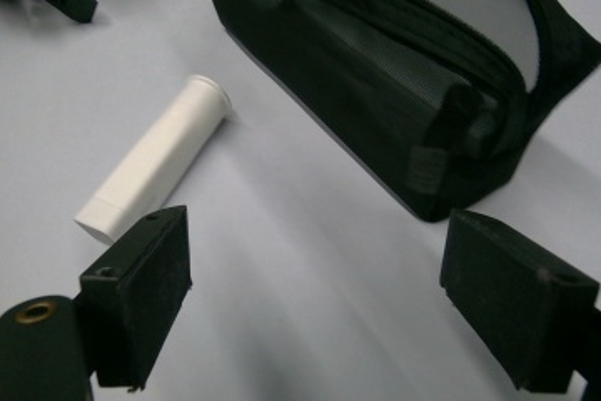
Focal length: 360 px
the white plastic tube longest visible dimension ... 0.09 meters
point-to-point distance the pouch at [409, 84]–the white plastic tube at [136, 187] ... 0.15 meters
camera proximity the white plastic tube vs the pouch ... The white plastic tube
